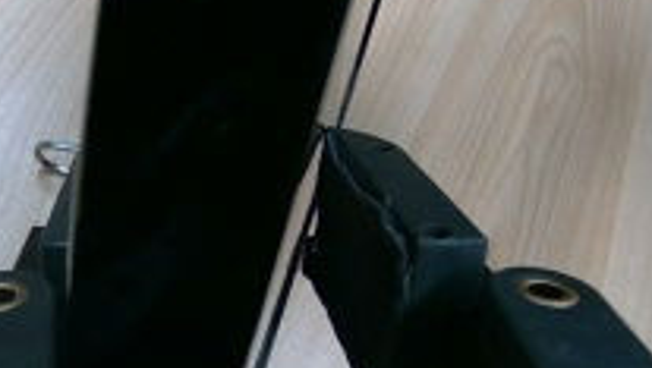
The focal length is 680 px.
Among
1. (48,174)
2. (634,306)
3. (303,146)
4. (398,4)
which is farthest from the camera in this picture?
(398,4)

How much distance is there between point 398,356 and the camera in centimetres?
8.1

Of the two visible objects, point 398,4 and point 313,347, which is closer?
point 313,347

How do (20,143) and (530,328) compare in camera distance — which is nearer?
(530,328)

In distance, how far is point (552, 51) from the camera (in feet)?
1.009

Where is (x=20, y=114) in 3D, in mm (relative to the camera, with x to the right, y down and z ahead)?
(-97, -22, 204)

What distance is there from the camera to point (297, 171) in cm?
6.8

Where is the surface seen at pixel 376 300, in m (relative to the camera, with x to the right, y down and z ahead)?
(0.006, 0.014, 0.084)

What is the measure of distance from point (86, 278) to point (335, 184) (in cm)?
3.9

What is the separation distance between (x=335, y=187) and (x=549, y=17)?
25.1 cm

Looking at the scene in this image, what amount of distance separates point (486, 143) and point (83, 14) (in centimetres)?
15.4

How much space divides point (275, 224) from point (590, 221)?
218 mm

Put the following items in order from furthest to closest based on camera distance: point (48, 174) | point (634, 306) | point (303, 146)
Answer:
point (634, 306), point (48, 174), point (303, 146)

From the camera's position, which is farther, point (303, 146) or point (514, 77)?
point (514, 77)

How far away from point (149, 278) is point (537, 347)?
0.126ft

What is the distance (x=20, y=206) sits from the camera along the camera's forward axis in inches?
7.42

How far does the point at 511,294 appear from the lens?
77 millimetres

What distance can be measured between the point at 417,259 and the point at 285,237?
15mm

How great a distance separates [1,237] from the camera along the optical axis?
0.182 m

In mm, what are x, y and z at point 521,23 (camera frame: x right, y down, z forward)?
(80, -67, 311)

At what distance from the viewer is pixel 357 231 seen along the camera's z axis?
0.295 ft

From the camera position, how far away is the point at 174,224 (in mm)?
68

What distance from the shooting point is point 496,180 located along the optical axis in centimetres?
25.9
